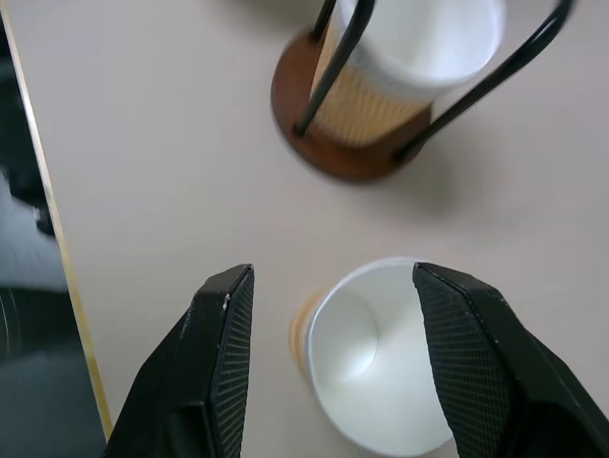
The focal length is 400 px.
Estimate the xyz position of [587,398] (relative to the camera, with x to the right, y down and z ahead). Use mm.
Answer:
(43, 26, 62)

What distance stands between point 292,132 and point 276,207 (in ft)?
0.152

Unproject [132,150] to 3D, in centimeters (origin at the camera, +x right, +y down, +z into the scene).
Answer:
(-9.7, -4.5, 22.4)

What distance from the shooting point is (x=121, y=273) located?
0.699 ft

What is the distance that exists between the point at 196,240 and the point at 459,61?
0.520ft

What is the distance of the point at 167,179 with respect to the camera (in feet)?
0.741

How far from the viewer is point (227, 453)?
6.6 cm

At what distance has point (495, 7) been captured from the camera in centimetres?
17.4

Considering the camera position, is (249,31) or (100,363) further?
(249,31)

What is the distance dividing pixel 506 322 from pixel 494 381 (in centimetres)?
1.1

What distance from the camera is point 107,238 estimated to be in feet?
0.702

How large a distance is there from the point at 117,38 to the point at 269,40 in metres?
0.091

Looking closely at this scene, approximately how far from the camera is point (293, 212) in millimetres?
241

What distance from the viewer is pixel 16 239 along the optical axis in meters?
0.787

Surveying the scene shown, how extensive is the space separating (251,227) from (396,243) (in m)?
0.091

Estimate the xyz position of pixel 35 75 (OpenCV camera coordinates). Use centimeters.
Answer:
(-15.0, -8.5, 21.7)

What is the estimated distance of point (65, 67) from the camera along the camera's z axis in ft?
0.726

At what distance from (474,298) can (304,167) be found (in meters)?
0.180

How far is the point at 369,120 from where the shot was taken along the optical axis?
0.217 metres
